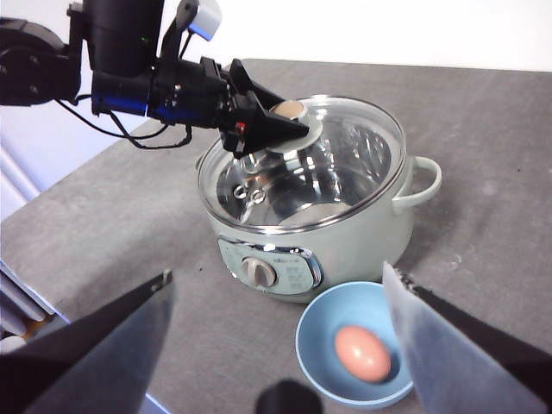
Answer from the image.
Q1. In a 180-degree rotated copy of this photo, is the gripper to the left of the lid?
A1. No

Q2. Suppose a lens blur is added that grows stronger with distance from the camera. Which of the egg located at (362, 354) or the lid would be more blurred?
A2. The lid

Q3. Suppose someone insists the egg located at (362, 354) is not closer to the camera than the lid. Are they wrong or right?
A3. Wrong

